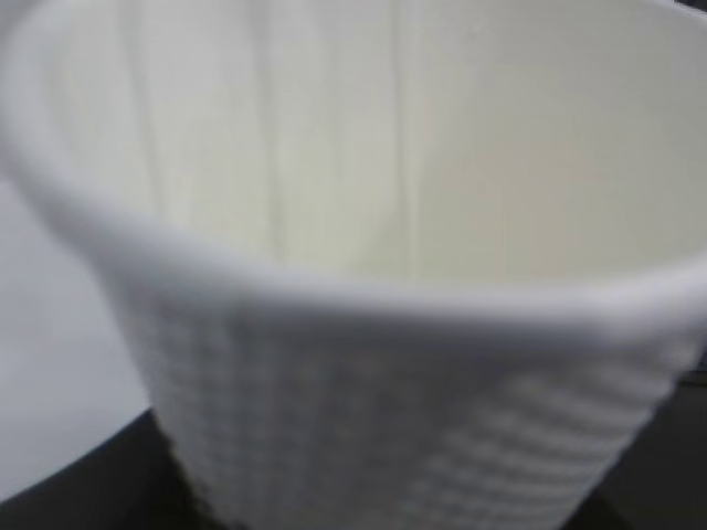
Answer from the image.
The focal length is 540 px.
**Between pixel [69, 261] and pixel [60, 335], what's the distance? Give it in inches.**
approx. 4.7 inches

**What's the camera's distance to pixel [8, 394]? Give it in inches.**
approx. 16.2 inches

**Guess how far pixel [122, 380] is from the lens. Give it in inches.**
approx. 16.8 inches

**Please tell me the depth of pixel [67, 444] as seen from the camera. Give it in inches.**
approx. 14.8 inches

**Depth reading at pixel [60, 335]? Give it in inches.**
approx. 18.5 inches

